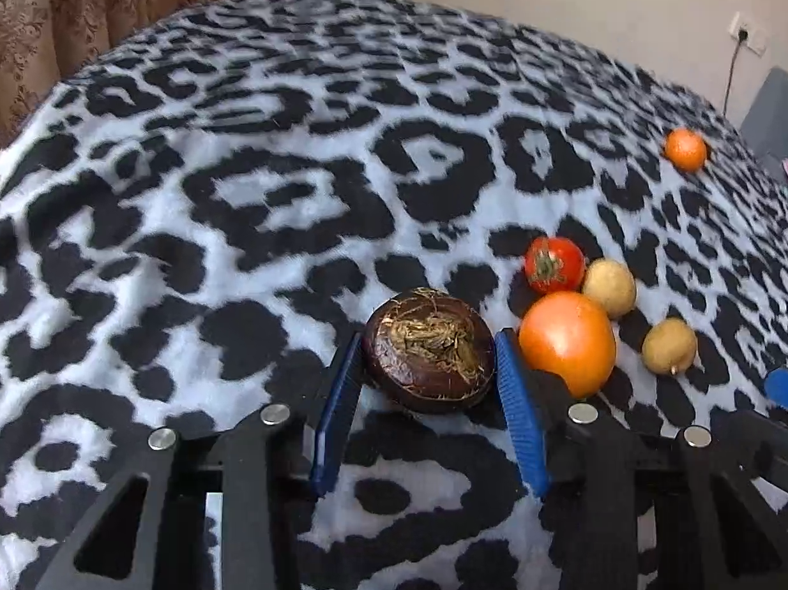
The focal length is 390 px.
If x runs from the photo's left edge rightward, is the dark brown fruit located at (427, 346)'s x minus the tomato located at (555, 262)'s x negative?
yes
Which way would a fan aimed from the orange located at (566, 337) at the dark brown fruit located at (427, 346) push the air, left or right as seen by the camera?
left
